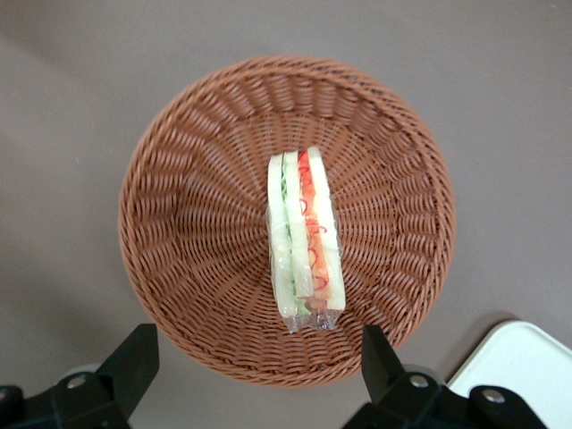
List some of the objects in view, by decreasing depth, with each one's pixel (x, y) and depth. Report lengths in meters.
1. white plastic tray: [519, 357]; 0.371 m
2. brown wicker basket: [193, 232]; 0.345 m
3. wrapped sandwich: [307, 281]; 0.235 m

